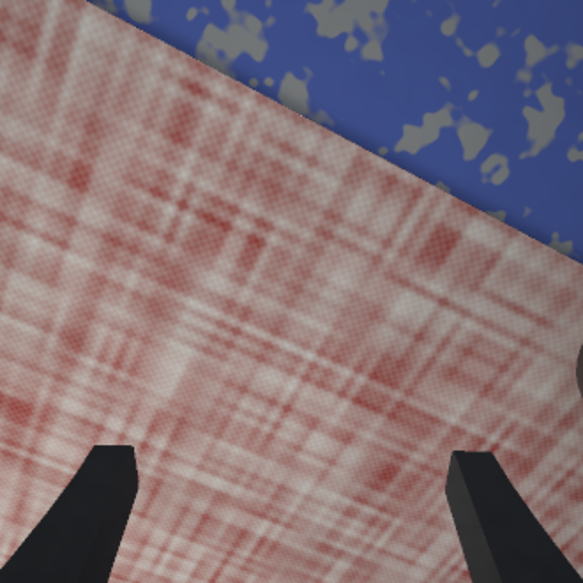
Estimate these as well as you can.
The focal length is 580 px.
Tool frame: point (36, 16)'s up/down offset from the tool axis?
A) down by 3 inches B) up by 3 inches
B
What is the depth gap between the gripper fingertips and point (80, 412), along the approach direction only?
A) 5 inches B) 8 inches C) 3 inches
C
sideways move needed to align with point (80, 412)?
A) right by 3 inches B) left by 3 inches
B
